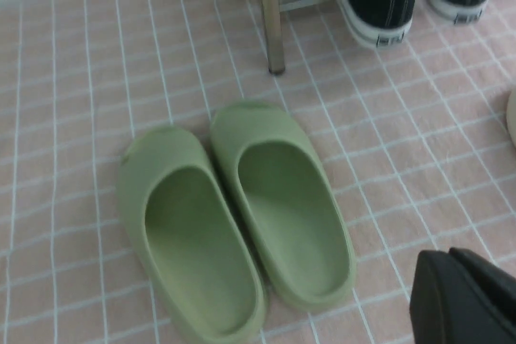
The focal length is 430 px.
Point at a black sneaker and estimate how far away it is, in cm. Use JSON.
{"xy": [377, 18], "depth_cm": 45.3}
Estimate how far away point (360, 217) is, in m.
0.46
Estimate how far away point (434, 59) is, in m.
0.58
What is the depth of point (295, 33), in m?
0.62
